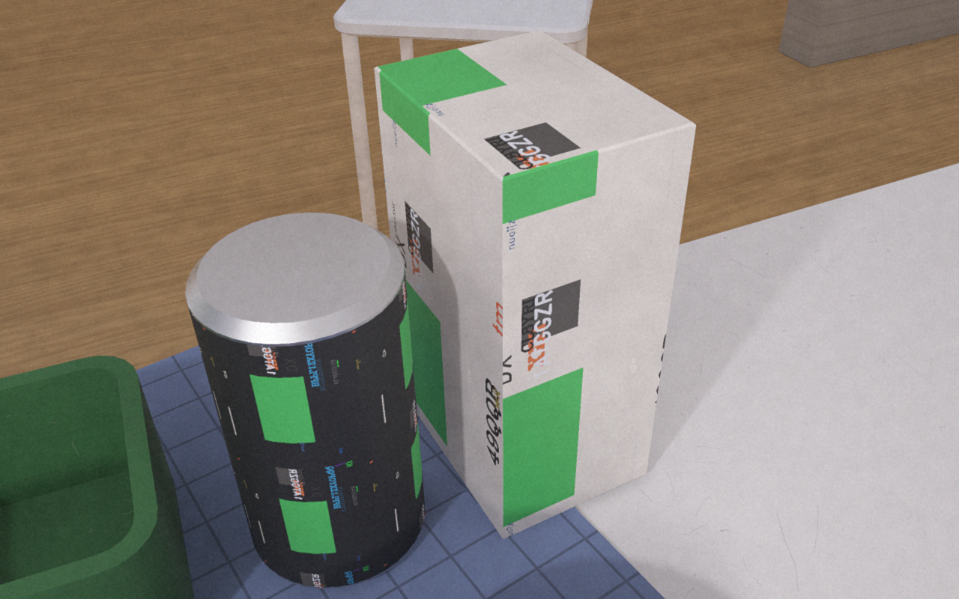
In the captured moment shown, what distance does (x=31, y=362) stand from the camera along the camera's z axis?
1.525 metres

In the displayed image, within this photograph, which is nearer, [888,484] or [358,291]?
[358,291]

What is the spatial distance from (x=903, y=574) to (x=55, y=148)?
7.295ft

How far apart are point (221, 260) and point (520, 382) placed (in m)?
0.102

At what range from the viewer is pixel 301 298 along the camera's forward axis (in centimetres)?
25.5

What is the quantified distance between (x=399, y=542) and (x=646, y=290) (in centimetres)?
12.5

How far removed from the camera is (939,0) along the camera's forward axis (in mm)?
2505

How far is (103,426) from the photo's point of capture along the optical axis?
34.5cm

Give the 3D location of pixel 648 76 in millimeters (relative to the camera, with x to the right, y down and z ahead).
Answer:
(460, -607, 2420)

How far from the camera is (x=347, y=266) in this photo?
0.877 ft

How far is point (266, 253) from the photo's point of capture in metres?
0.274

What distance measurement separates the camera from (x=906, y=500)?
1.145ft

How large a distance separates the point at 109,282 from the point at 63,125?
29.94 inches

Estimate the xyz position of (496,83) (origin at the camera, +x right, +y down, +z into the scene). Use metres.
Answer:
(0.005, -0.070, 0.289)

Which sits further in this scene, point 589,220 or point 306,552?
point 306,552

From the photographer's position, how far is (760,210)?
73.56 inches

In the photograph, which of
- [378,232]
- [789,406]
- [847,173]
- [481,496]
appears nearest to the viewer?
[378,232]
